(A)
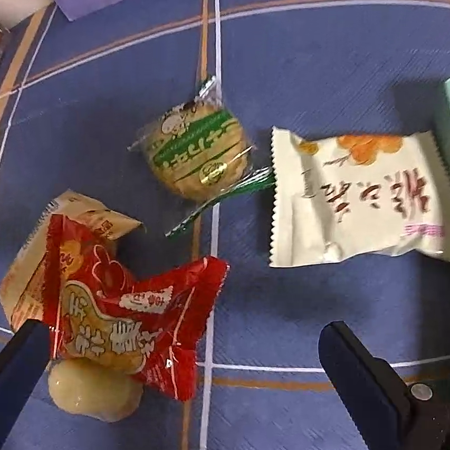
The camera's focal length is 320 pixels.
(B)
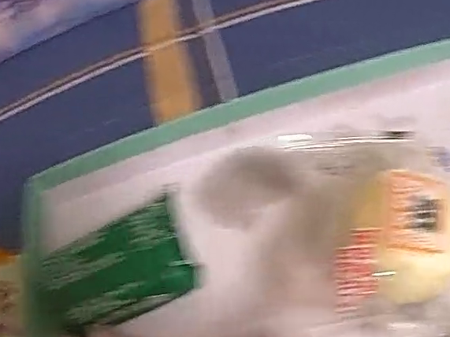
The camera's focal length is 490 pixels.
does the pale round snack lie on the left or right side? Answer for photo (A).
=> left
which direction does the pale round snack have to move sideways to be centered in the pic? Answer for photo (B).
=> left
